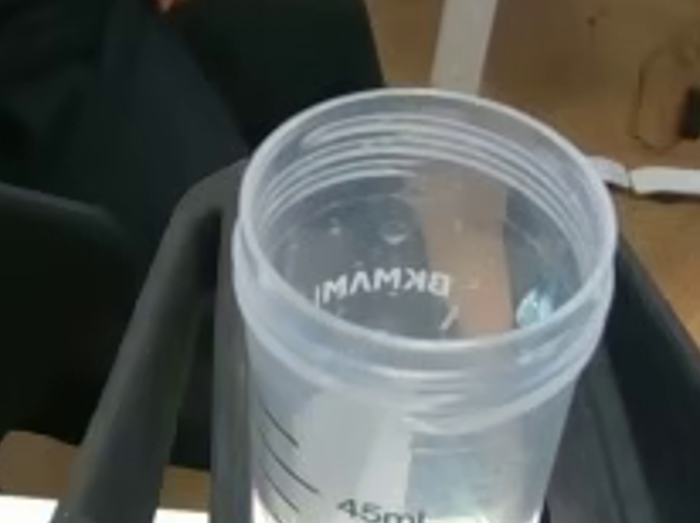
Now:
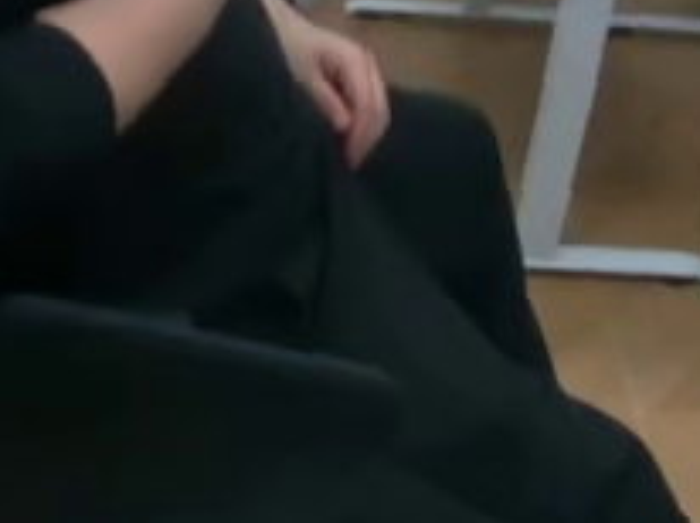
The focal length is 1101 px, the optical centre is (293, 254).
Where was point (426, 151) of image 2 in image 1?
[277, 11]
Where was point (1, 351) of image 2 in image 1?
out of view
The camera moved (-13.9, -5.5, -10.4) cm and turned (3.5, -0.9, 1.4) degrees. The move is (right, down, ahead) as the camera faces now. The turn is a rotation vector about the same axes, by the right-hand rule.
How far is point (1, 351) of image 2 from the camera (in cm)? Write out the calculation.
Match in image 1: out of view, so can't triangulate
Depth: about 59.3 cm
